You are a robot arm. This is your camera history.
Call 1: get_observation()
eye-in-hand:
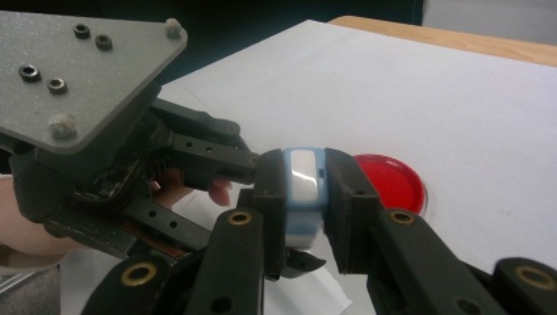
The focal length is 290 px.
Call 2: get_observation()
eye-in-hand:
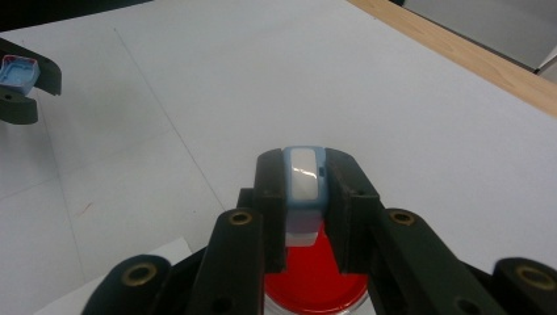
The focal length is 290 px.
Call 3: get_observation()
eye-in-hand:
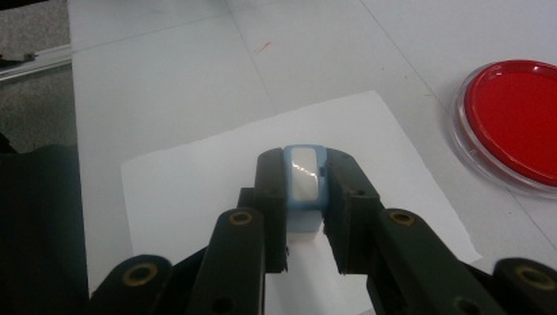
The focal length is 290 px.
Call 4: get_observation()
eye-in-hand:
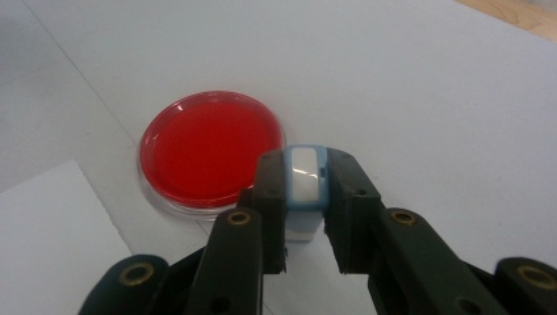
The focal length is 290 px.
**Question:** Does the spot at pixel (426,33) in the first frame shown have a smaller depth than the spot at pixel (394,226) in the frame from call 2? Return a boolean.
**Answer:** false

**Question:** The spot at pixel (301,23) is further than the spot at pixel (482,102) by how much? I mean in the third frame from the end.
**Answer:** 85 mm

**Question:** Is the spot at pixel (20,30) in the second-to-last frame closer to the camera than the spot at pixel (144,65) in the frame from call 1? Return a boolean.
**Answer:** false

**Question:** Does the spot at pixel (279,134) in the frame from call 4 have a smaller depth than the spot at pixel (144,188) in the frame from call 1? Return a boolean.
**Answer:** false

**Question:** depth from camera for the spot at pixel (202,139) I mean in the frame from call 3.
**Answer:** 153 mm

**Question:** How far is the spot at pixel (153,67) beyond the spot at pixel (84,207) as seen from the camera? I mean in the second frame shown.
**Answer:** 99 mm

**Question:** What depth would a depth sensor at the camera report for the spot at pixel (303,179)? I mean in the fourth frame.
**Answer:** 93 mm

